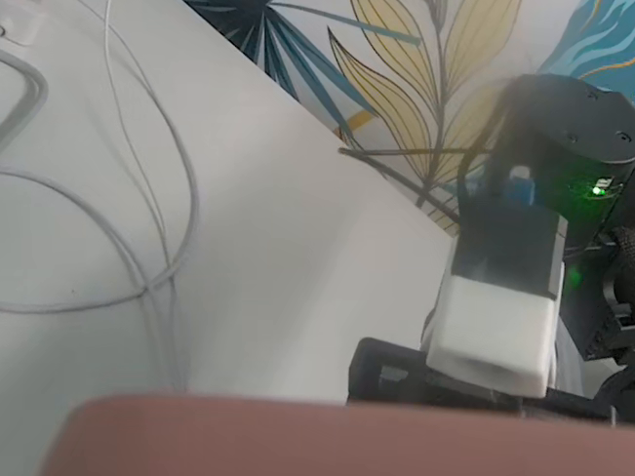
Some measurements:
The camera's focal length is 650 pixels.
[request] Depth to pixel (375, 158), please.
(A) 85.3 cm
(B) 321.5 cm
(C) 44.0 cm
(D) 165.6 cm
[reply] A
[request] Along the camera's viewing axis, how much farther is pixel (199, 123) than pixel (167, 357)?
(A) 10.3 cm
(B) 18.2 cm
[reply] B
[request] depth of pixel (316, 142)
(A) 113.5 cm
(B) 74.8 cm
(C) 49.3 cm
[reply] B
